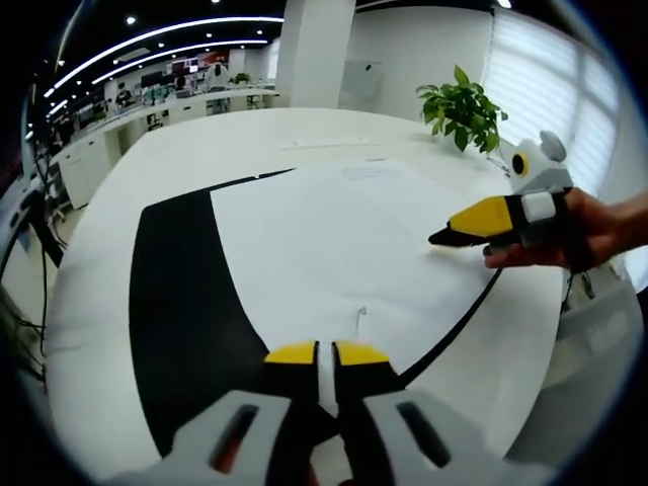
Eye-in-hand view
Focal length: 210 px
Estimate the true distance between pixel x=175, y=267 and the potted plant @ x=461, y=107. Use mm. Use a full sentence.
=> The direct distance between pixel x=175, y=267 and the potted plant @ x=461, y=107 works out to 955mm.
How far back from pixel x=313, y=362 is the potted plant @ x=461, y=107 along the optical axis, in mm? Use a full sentence.
=> The distance from the camera to the potted plant @ x=461, y=107 exceeds that to pixel x=313, y=362 by 493mm.
What's the camera's distance to pixel x=175, y=267, in mm? Use a full sentence.
=> The range from the camera to pixel x=175, y=267 is 167mm.
How far into the scene is pixel x=390, y=232, counting from the camera, in mm? Use a full sentence.
=> Pixel x=390, y=232 is at a depth of 234mm.
What's the z-distance of pixel x=489, y=371 from the camera, in mm? Use a full sentence.
=> The estimated depth of pixel x=489, y=371 from the camera is 124mm.
